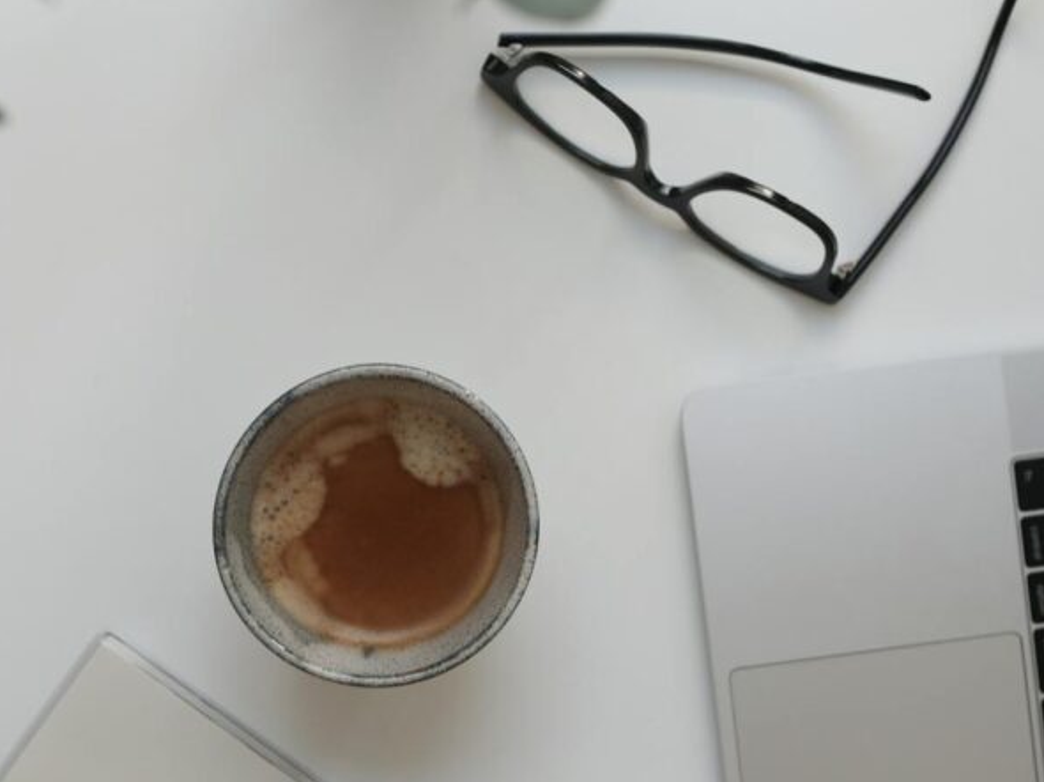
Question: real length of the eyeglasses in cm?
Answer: 15.5 cm

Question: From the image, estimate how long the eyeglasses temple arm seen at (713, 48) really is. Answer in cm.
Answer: 14.2 cm

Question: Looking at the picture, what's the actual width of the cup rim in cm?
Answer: 9.9 cm

